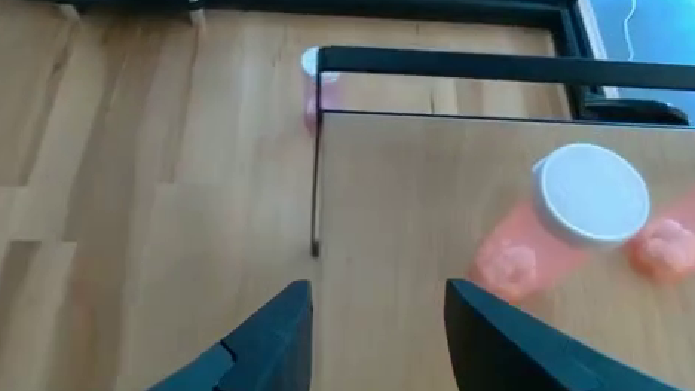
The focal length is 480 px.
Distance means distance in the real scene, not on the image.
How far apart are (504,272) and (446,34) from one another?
319mm

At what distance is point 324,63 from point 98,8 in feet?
1.10

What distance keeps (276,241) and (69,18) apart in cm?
26.5

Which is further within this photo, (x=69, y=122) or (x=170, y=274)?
(x=69, y=122)

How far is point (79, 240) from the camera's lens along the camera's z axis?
0.31 m

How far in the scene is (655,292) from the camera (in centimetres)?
16.9

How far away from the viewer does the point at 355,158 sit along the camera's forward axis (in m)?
0.18

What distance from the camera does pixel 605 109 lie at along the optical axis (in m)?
0.36

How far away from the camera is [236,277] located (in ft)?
1.01

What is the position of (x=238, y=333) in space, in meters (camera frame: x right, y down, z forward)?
(-0.017, 0.022, 0.076)

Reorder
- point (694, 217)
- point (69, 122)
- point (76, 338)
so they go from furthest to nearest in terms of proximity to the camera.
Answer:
point (69, 122)
point (76, 338)
point (694, 217)

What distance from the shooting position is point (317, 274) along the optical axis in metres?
0.16

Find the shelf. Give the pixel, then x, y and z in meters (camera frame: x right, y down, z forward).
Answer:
(480, 246), at (0.046, 0.018, 0.168)

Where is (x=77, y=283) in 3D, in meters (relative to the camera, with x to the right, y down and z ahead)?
(-0.171, 0.056, 0.299)

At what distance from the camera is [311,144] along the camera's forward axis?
360mm

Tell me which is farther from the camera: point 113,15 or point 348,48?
point 113,15

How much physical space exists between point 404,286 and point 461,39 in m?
0.32

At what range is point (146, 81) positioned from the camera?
376mm
